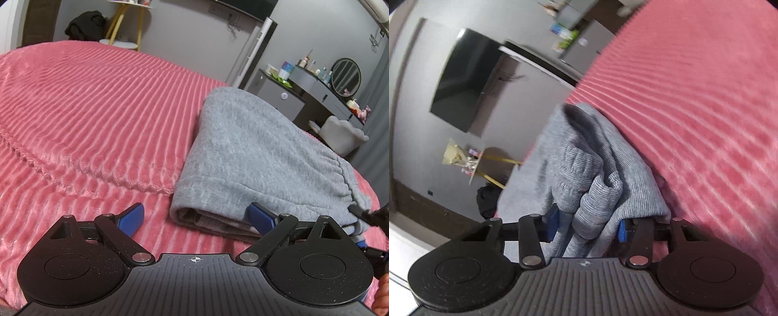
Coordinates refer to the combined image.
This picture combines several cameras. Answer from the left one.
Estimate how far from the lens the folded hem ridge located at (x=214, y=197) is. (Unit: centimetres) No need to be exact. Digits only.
15
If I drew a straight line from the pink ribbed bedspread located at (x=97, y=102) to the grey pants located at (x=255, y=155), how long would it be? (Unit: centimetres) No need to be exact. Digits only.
25
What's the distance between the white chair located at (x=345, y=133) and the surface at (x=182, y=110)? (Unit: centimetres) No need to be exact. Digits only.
145
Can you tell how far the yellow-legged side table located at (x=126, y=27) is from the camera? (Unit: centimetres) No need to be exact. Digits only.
140
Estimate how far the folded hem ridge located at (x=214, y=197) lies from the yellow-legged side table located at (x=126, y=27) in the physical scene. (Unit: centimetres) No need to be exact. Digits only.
203
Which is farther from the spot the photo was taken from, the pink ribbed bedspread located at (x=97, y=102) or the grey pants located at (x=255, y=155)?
pink ribbed bedspread
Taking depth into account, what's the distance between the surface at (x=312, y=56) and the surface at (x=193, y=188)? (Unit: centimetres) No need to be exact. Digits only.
190
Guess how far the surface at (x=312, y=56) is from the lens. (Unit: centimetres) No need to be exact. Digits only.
128
